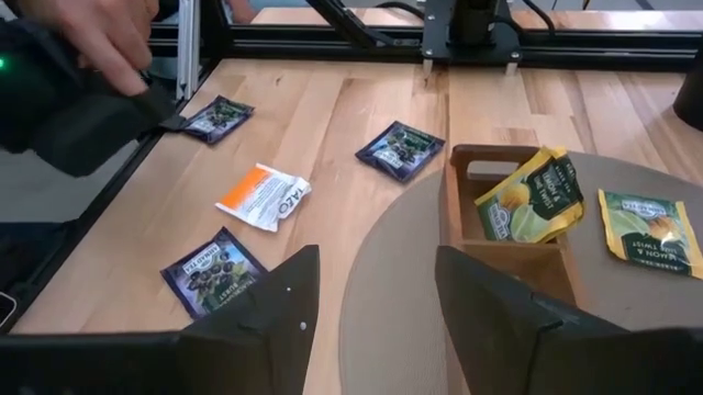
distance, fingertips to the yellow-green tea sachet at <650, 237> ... 30 cm
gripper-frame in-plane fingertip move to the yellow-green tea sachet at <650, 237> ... 24 cm to the right, 7 cm down
